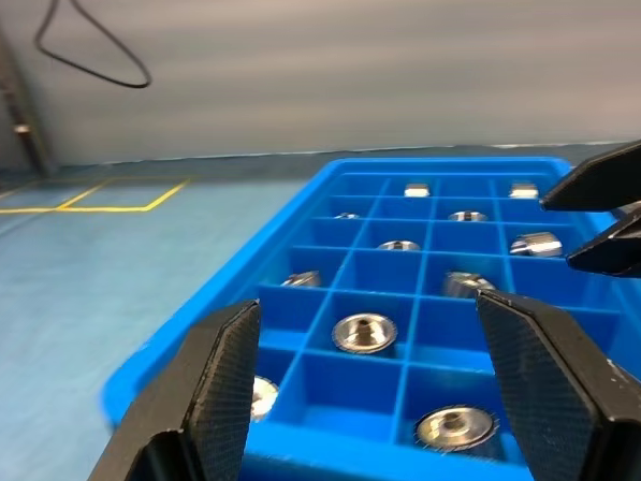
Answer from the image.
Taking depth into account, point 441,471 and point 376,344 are 10.6 centimeters apart.
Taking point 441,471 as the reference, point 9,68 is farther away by 62.5 centimeters.
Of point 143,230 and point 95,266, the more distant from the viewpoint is point 143,230.
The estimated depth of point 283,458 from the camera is 13.5 centimeters.
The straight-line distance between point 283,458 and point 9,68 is 89.6 centimeters.
